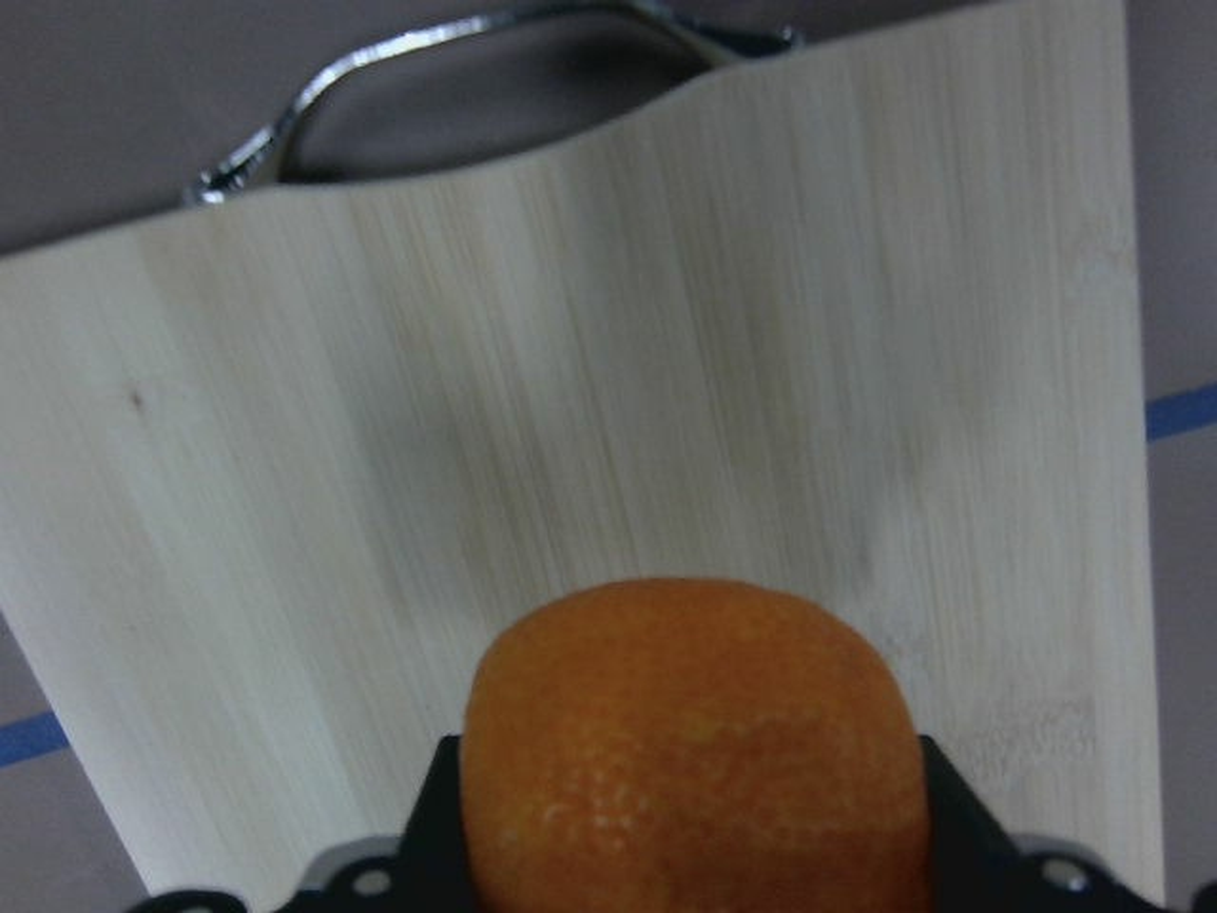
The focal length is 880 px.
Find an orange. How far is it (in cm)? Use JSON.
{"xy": [687, 746], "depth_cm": 11.5}
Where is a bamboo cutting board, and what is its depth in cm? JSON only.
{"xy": [792, 331], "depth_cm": 18.7}
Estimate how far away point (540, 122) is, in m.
0.183
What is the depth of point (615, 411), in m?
0.188
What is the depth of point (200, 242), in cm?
17.3
